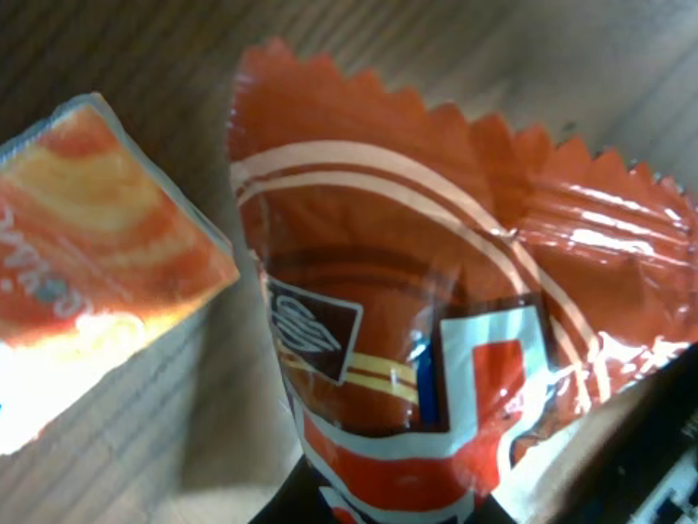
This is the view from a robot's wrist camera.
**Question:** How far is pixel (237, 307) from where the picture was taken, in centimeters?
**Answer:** 15.1

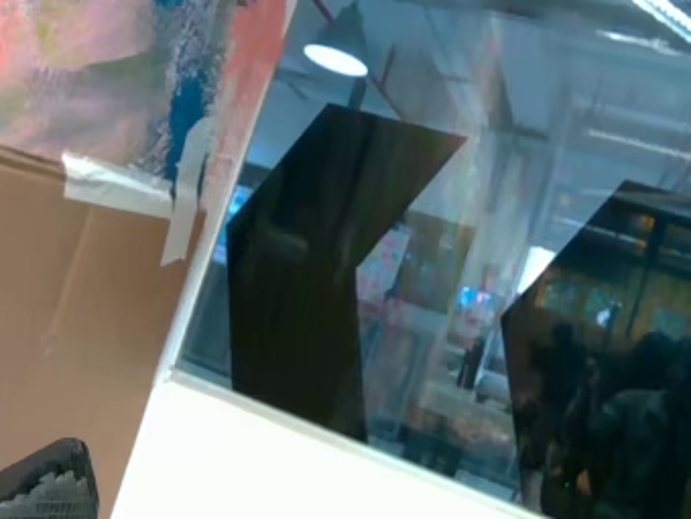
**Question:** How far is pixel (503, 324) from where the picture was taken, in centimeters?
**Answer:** 83.4

